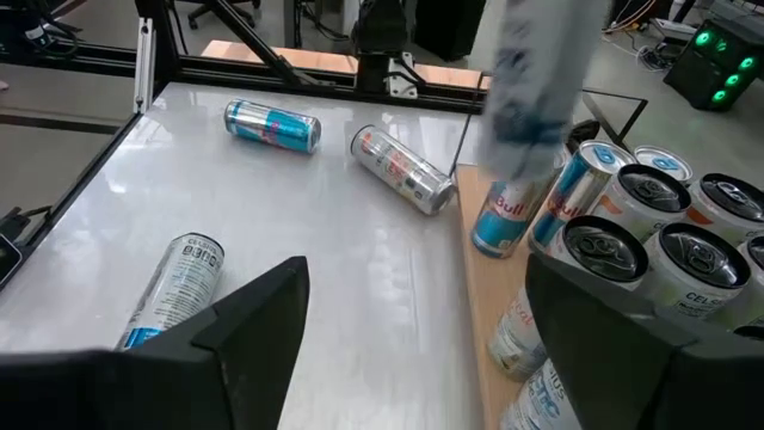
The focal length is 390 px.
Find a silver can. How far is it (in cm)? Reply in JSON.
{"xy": [277, 127], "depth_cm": 55.6}
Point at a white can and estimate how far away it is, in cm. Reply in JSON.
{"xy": [725, 210], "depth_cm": 28.8}
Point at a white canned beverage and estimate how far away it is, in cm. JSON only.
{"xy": [642, 202], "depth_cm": 28.4}
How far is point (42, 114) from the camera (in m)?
1.918
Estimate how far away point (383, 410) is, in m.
0.347
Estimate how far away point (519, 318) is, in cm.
29.6
